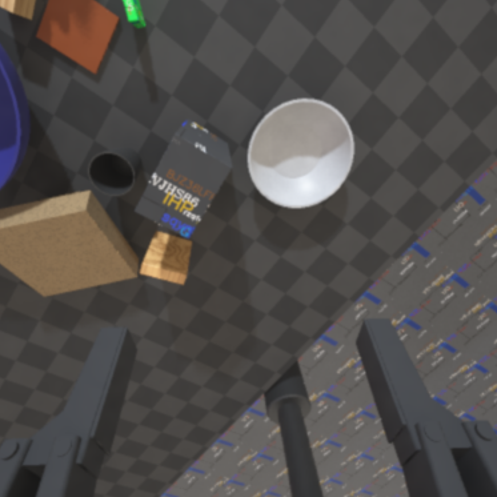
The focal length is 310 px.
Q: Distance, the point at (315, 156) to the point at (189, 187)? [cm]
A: 20.7 centimetres
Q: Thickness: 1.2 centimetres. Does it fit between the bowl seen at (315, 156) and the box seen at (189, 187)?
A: Yes
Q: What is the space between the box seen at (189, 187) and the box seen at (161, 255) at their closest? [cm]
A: 7.0 centimetres
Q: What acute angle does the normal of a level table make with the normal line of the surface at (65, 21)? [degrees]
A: 0 degrees
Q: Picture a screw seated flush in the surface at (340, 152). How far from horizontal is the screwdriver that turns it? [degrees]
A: 36 degrees
